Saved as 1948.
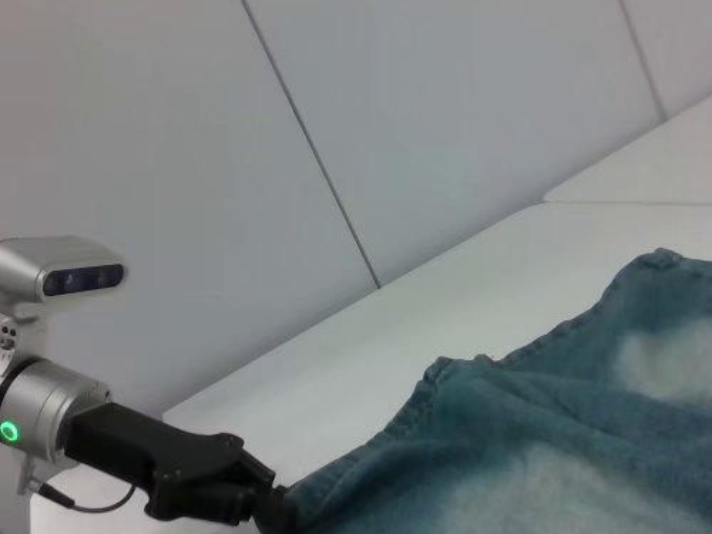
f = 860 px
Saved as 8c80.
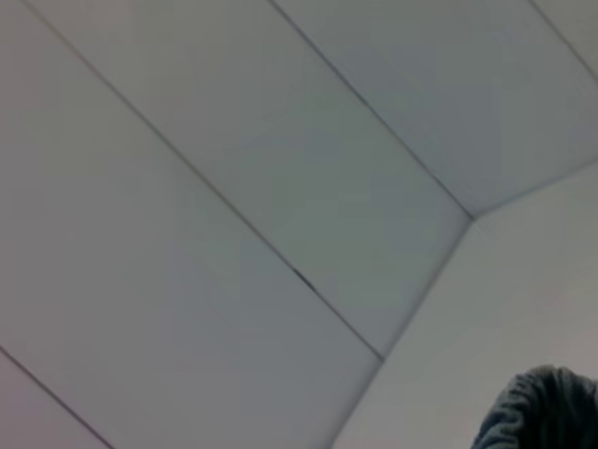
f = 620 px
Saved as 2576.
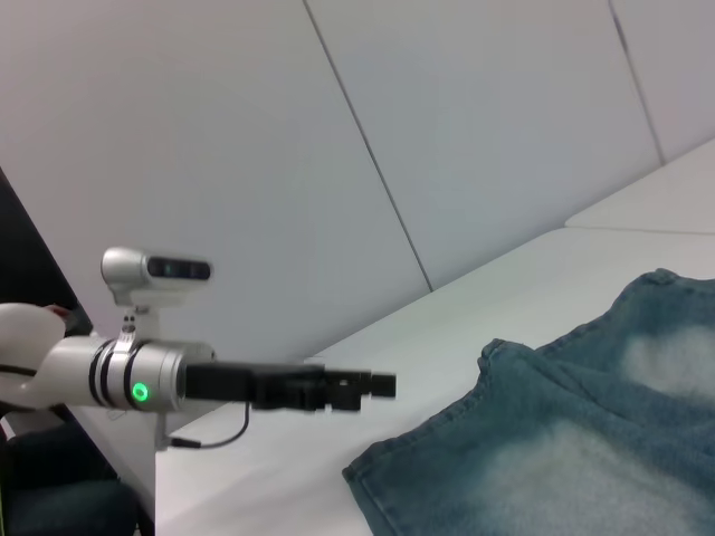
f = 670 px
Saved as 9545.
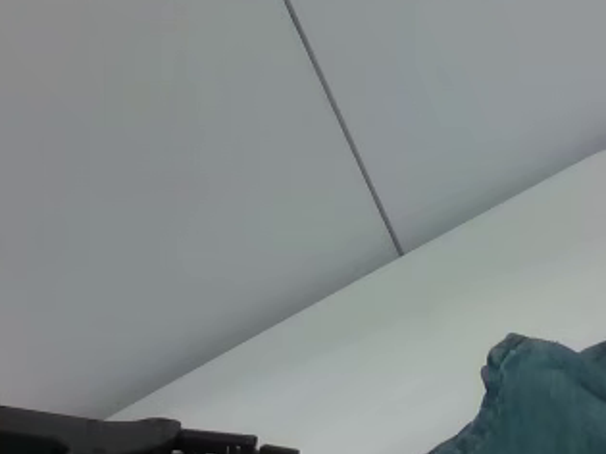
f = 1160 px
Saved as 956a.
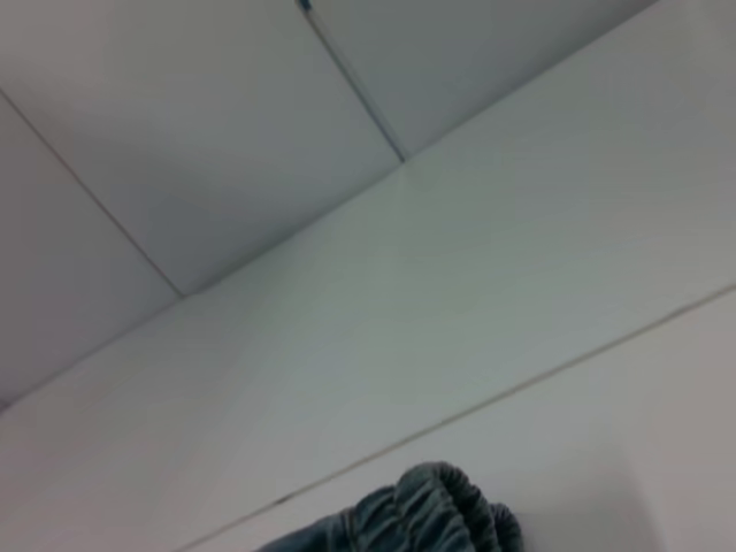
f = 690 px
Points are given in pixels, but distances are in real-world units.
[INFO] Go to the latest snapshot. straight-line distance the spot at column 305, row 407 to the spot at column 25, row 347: 739 millimetres
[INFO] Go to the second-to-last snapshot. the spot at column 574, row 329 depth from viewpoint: 637 millimetres
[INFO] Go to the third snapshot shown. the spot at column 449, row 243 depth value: 916 millimetres
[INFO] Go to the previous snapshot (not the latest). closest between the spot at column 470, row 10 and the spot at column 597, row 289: The spot at column 597, row 289
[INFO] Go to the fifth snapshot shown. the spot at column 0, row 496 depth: 776 millimetres
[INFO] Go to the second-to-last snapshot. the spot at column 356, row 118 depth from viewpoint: 896 millimetres
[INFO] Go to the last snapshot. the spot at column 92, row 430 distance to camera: 775 millimetres
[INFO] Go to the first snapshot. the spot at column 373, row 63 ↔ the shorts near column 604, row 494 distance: 595 millimetres
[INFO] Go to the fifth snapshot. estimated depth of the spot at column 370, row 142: 916 millimetres
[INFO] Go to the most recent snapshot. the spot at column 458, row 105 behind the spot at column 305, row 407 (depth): 366 millimetres
